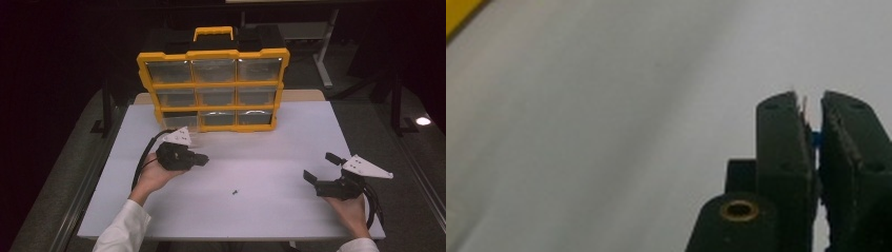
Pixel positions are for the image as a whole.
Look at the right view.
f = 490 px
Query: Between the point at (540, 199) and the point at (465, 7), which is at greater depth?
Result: the point at (465, 7)
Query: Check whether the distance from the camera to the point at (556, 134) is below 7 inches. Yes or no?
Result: no
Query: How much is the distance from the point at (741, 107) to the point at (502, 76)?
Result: 4.6 inches
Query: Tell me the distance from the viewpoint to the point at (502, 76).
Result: 10.0 inches
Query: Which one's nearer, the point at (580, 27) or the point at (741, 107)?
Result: the point at (741, 107)
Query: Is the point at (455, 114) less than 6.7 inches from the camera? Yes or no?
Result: no
